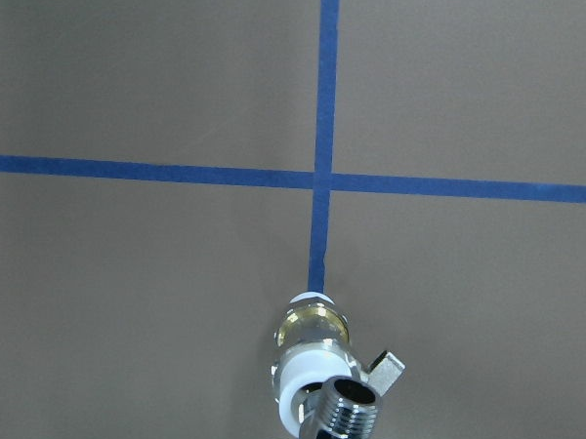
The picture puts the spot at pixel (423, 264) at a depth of 10.6 inches.
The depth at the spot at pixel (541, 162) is 10.1 inches.
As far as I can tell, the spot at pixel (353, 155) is 10.2 inches from the camera.
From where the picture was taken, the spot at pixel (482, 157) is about 10.1 inches away.
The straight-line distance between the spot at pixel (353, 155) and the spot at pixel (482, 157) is 2.9 inches.
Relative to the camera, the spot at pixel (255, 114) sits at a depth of 10.1 inches.
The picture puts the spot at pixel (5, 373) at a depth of 11.4 inches.
